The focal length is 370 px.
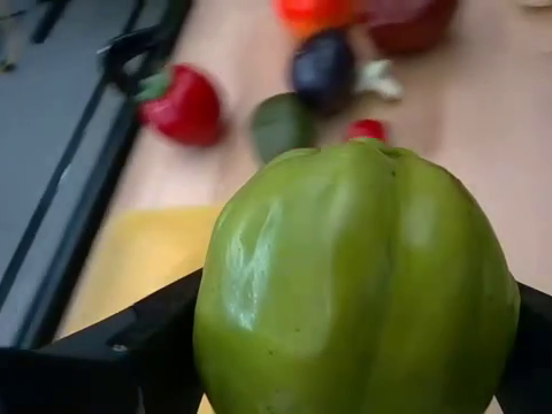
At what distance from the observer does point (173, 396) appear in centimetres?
7.4

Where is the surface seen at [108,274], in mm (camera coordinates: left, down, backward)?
(137, 56, -322)

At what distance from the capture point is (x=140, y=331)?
66mm

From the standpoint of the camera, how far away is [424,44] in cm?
30.1

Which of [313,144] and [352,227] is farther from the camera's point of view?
[313,144]

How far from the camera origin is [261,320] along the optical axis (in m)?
0.07

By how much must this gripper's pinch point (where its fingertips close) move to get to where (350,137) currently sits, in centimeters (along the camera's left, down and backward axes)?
(-3.5, -7.3, -17.2)

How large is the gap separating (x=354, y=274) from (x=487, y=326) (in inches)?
1.11

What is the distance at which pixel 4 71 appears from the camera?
7.717 ft

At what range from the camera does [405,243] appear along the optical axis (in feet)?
0.21

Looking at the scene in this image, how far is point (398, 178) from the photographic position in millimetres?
70

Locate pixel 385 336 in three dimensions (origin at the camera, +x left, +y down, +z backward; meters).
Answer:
(-0.019, 0.022, -0.062)

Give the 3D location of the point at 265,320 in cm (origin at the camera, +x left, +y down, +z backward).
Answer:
(0.2, 2.0, -6.5)

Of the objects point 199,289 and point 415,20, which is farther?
point 415,20

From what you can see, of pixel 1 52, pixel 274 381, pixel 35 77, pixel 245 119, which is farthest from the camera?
pixel 1 52

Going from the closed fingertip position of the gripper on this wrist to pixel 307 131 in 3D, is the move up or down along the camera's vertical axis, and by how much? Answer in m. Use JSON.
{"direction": "up", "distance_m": 0.077}

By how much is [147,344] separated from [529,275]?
234mm

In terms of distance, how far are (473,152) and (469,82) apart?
69 mm

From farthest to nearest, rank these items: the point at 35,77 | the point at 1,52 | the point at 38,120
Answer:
the point at 1,52 > the point at 35,77 > the point at 38,120

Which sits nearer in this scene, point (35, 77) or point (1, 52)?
point (35, 77)

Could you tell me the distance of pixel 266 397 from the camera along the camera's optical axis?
0.06 metres

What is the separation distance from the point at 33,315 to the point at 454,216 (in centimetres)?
34.2

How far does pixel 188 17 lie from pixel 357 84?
0.26 metres

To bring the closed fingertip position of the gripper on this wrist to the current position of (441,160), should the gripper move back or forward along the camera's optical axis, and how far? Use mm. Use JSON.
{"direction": "forward", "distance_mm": 161}

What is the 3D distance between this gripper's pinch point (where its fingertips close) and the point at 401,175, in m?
0.04

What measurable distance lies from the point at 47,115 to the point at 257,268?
230.4cm

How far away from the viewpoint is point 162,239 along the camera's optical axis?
0.30 m
